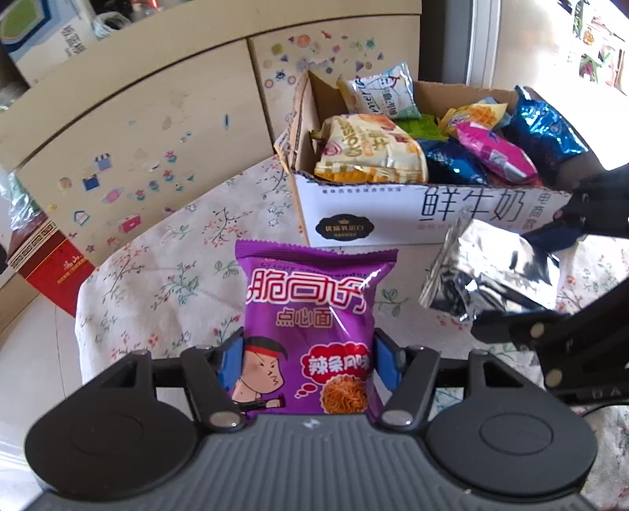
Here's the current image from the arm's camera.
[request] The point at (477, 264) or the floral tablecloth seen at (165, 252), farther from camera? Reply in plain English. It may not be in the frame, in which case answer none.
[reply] The floral tablecloth seen at (165, 252).
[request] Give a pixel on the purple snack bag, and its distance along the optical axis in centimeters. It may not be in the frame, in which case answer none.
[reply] (311, 326), 13.0 centimeters
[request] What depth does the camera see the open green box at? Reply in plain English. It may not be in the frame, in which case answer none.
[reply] none
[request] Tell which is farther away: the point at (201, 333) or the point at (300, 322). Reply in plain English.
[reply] The farther one is the point at (201, 333).
